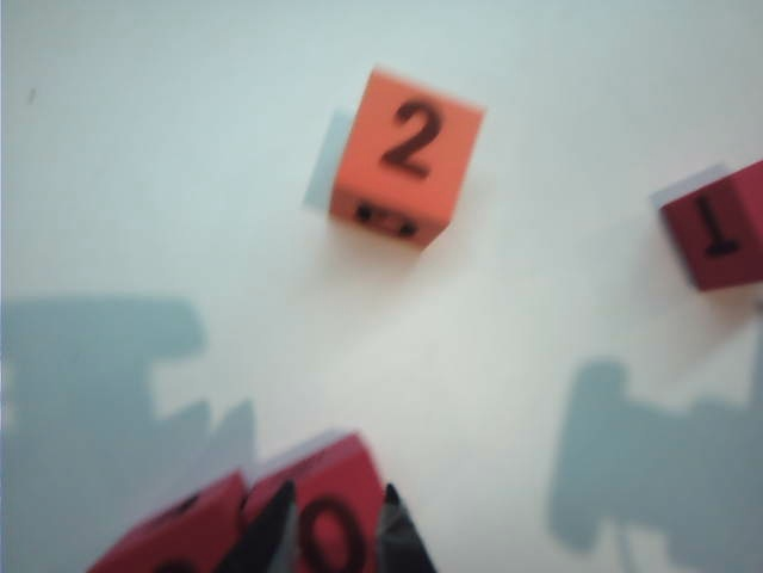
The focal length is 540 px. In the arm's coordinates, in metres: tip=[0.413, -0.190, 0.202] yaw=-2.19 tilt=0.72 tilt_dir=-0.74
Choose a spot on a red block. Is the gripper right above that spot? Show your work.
Red block: at (717, 221)
Spot straight below the gripper: (334, 447)
Gap right in the picture ≈ 0.178 m
Gap up in the picture ≈ 0.106 m
Picture right, in the arm's axes = (cos(yaw), sin(yaw)) = (cos(-2.19), sin(-2.19)) = (-0.580, -0.814)
Picture up, in the arm's axes = (-sin(yaw), cos(yaw)) = (0.814, -0.580)
Move = gap right × picture right + gap up × picture up = 0.178 × (-0.580, -0.814) + 0.106 × (0.814, -0.580) = (-0.017, -0.206) m
Goal = tip + move = (0.413, -0.190) + (-0.017, -0.206) = (0.396, -0.396) m
Length of the move = √((-0.017)² + (-0.206)²) = 0.207 m
Lined up (within 0.02 m)? 0.207 ≥ 0.02, so no
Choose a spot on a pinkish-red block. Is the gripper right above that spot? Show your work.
Pinkish-red block: at (340, 494)
Spot straight below the gripper: (334, 447)
Gap right in the picture ≈ 0.003 m
Gap up in the picture ≈ -0.016 m
Picture right, in the arm's axes = (cos(yaw), sin(yaw)) = (cos(-2.19), sin(-2.19)) = (-0.580, -0.814)
Picture up, in the arm's axes = (-sin(yaw), cos(yaw)) = (0.814, -0.580)
Move = gap right × picture right + gap up × picture up = 0.003 × (-0.580, -0.814) + (-0.016) × (0.814, -0.580) = (-0.015, 0.007) m
Goal = tip + move = (0.413, -0.190) + (-0.015, 0.007) = (0.398, -0.183) m
Length of the move = √((-0.015)² + 0.007²) = 0.017 m
Lined up (within 0.02 m)? 0.017 < 0.02, so yes
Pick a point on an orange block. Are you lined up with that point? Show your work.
Orange block: at (401, 172)
Spot straight below the gripper: (334, 447)
Gap right in the picture ≈ 0.023 m
Gap up in the picture ≈ 0.109 m
Picture right, in the arm's axes = (cos(yaw), sin(yaw)) = (cos(-2.19), sin(-2.19)) = (-0.580, -0.814)
Picture up, in the arm's axes = (-sin(yaw), cos(yaw)) = (0.814, -0.580)
Move = gap right × picture right + gap up × picture up = 0.023 × (-0.580, -0.814) + 0.109 × (0.814, -0.580) = (0.075, -0.082) m
Goal = tip + move = (0.413, -0.190) + (0.075, -0.082) = (0.488, -0.272) m
Length of the move = √(0.075² + (-0.082)²) = 0.111 m
Lined up (within 0.02 m)? 0.111 ≥ 0.02, so no
